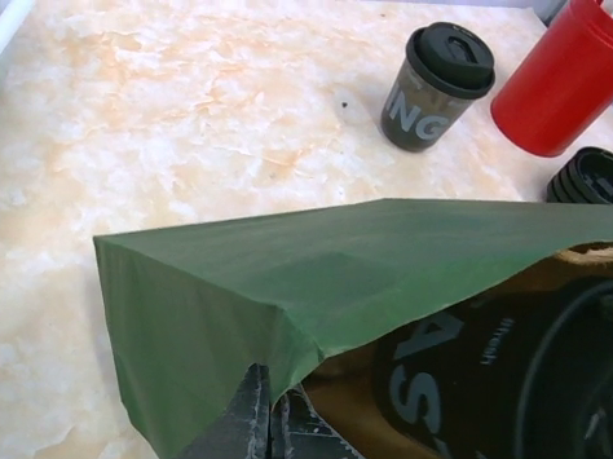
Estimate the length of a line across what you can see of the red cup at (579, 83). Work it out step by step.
Physical size ≈ 10.0 cm
Opposite edges: (534, 48), (607, 106)
Apparent size = √((607 - 534)² + (106 - 48)²) = 93 px
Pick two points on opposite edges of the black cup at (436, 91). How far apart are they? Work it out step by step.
Physical size ≈ 7.3 cm
Opposite edges: (406, 59), (460, 115)
Apparent size = √((460 - 406)² + (115 - 59)²) = 78 px
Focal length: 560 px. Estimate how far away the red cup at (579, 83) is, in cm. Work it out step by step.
Distance from the camera = focal length · physical size / apparent size = 560 · 10.0 / 93 = 60.2 cm
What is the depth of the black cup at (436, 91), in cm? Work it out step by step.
Distance from the camera = focal length · physical size / apparent size = 560 · 7.3 / 78 = 52.4 cm
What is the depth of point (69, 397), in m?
0.36
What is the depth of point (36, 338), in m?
0.37
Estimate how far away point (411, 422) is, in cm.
22.7
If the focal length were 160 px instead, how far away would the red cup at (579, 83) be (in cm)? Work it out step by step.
Distance from the camera = focal length · physical size / apparent size = 160 · 10.0 / 93 = 17.2 cm
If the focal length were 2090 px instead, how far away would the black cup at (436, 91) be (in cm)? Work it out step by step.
Distance from the camera = focal length · physical size / apparent size = 2090 · 7.3 / 78 = 195.6 cm
